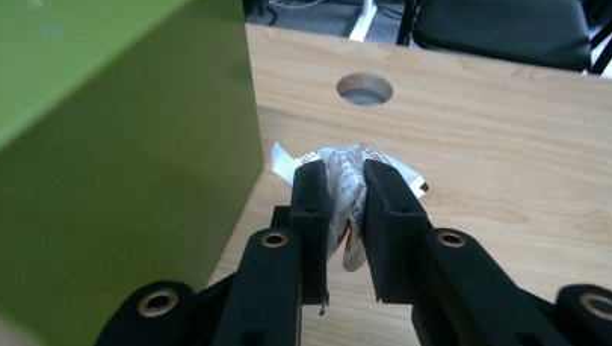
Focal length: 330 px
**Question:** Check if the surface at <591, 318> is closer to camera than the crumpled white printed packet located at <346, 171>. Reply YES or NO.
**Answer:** YES

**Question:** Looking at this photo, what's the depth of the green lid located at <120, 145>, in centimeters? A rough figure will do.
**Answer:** 10 cm

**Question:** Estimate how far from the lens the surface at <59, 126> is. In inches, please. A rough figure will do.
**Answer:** 3 in

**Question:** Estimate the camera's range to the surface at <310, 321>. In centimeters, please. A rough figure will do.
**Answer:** 16 cm

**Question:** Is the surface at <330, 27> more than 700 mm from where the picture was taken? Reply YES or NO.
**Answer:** YES

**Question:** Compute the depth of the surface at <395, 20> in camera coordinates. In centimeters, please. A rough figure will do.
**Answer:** 176 cm

